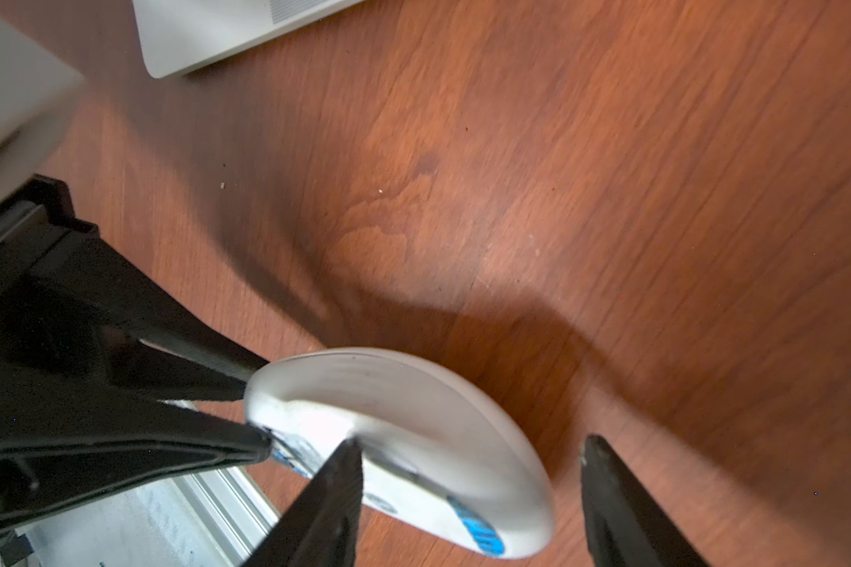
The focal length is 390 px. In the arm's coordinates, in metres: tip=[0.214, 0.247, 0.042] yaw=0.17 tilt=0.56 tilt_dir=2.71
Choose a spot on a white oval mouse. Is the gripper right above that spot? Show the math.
White oval mouse: at (455, 473)
Where the gripper would land: (498, 441)
Gap right in the image ≈ -0.008 m
Gap up in the image ≈ -0.007 m
Image right, in the arm's axes = (cos(yaw), sin(yaw)) = (cos(0.17), sin(0.17)) = (0.986, 0.169)
Image up, in the arm's axes = (-sin(yaw), cos(yaw)) = (-0.169, 0.986)
Move = gap right * image right + gap up * image up = -0.008 * (0.986, 0.169) + (-0.007) * (-0.169, 0.986) = (-0.007, -0.008) m
Target = tip + move = (0.214, 0.247) + (-0.007, -0.008) = (0.207, 0.239) m
Distance to move = sqrt((-0.007)^2 + (-0.008)^2) = 0.011 m
Lined up (within 0.02 m)? 0.011 < 0.02, so yes
